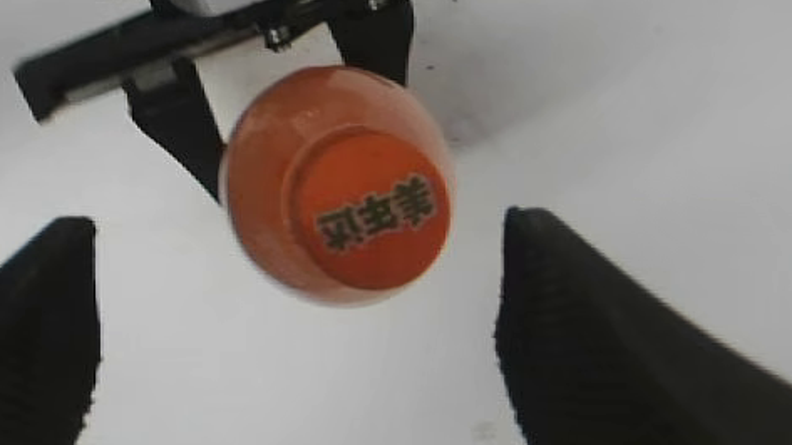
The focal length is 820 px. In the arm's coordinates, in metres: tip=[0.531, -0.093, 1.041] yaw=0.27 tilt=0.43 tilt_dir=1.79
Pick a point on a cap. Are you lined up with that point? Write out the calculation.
Cap: pixel (369, 204)
Where the gripper would land: (299, 248)
Gap right in the picture ~ 0.012 m
Gap up in the picture ~ 0.007 m
Picture right, in the arm's axes = (cos(yaw), sin(yaw)) = (cos(0.27), sin(0.27)) = (0.964, 0.267)
Picture up, in the arm's axes = (-sin(yaw), cos(yaw)) = (-0.267, 0.964)
Move = gap right * picture right + gap up * picture up = 0.012 * (0.964, 0.267) + 0.007 * (-0.267, 0.964) = (0.010, 0.010) m
New position = tip + move = (0.531, -0.093) + (0.010, 0.010) = (0.541, -0.083) m
Distance to move = sqrt(0.010**2 + 0.010**2) = 0.014 m
Lined up (within 0.02 m)? 0.014 < 0.02, so yes
